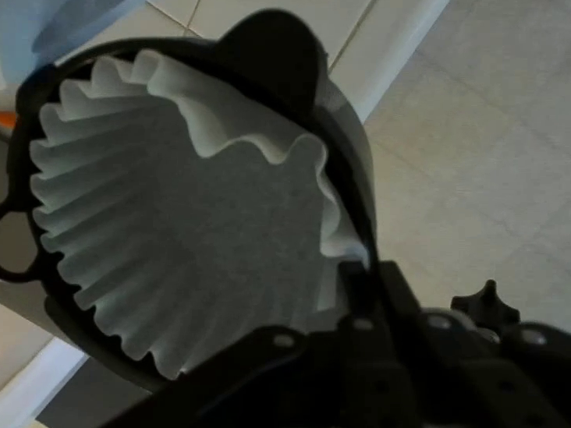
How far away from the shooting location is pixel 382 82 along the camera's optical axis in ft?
1.403

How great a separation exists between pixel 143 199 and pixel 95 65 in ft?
0.236

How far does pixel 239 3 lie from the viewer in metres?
0.431

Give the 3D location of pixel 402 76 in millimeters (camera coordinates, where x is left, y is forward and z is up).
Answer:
(-277, 1386, 328)

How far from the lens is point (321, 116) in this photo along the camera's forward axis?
0.161 meters

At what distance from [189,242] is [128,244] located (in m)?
0.026

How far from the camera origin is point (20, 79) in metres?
0.181

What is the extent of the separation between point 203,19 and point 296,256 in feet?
0.922

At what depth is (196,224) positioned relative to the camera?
0.243 metres

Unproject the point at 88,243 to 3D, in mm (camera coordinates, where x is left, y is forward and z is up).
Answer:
(79, 226, -12)

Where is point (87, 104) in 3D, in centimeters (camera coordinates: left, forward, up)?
(6.8, 19.4, 3.7)

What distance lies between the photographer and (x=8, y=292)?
61.7 cm

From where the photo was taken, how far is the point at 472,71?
1333 millimetres

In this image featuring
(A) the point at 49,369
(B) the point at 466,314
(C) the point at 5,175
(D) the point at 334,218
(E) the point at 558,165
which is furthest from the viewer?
(A) the point at 49,369

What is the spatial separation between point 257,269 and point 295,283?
19mm

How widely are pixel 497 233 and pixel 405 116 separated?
394 millimetres

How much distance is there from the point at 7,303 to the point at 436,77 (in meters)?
1.076

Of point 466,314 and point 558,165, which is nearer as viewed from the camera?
point 466,314

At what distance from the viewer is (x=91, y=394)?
2.347 metres

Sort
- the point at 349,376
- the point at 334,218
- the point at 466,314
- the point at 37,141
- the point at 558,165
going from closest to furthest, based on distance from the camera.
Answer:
the point at 349,376 < the point at 334,218 < the point at 37,141 < the point at 466,314 < the point at 558,165

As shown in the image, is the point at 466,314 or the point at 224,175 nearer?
the point at 224,175

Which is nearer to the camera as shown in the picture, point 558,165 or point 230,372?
point 230,372

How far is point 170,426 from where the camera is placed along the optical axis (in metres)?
0.093
